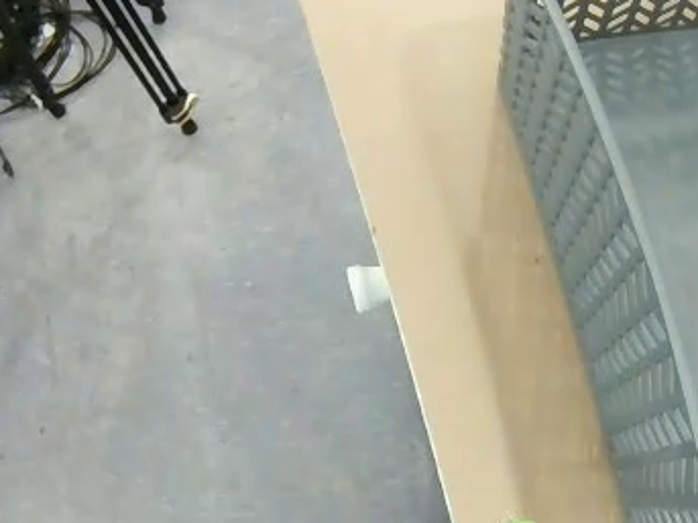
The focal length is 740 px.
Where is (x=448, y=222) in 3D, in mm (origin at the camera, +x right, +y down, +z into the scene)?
(51, -20, 374)

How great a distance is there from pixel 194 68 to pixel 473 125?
1176 mm

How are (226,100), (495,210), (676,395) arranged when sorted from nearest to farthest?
(676,395)
(495,210)
(226,100)

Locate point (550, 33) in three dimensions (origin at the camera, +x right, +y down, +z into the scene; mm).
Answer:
(80, -91, 276)

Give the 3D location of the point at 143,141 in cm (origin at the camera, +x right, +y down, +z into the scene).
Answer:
(-40.3, -24.3, 140.8)

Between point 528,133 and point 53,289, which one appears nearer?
point 528,133

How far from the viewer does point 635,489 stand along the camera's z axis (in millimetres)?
291

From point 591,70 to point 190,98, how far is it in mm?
1057

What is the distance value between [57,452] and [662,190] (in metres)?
1.160

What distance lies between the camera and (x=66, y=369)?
1269 millimetres

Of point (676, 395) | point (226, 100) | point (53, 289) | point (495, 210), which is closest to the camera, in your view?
point (676, 395)

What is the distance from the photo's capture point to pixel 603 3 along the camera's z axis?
370mm

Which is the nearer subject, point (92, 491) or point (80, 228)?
point (92, 491)

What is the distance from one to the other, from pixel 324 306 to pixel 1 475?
2.225 ft

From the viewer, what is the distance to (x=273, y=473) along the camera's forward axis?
1.186 metres

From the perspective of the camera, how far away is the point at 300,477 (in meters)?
1.182

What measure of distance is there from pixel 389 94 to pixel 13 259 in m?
1.173

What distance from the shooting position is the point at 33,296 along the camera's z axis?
4.334 feet

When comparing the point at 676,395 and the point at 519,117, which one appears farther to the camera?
the point at 519,117

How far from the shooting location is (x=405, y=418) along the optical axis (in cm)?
120.2

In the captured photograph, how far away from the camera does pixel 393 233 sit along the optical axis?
375mm

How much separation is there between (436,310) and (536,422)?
2.89 inches

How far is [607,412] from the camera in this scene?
320mm
